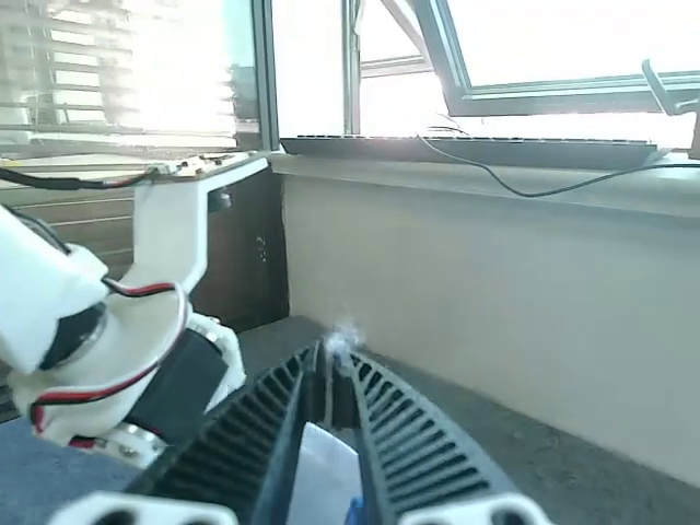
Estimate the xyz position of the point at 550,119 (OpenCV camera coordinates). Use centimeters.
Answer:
(31.3, -23.9, 82.5)

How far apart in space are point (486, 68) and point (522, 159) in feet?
1.674

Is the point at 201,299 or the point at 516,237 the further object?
the point at 201,299

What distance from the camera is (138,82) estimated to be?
1.984 feet

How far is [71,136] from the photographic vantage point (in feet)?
1.878

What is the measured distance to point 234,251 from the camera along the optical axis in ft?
2.403

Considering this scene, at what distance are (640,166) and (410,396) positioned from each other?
0.358 m

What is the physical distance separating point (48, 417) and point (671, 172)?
0.408 meters

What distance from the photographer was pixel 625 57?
2.377 ft

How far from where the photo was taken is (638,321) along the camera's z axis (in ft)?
1.495

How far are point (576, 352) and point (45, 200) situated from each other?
0.610 m

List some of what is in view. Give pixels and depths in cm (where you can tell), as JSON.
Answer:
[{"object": "windowsill", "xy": [438, 182], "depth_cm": 51.7}, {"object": "cable", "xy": [529, 195]}]

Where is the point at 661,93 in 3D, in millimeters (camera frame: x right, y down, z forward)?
(419, -238, 693)

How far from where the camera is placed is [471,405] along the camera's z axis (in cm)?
58.4

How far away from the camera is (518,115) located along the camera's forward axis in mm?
863

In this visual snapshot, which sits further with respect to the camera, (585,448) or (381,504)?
(585,448)

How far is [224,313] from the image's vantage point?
0.745 meters

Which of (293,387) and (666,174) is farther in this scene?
(666,174)
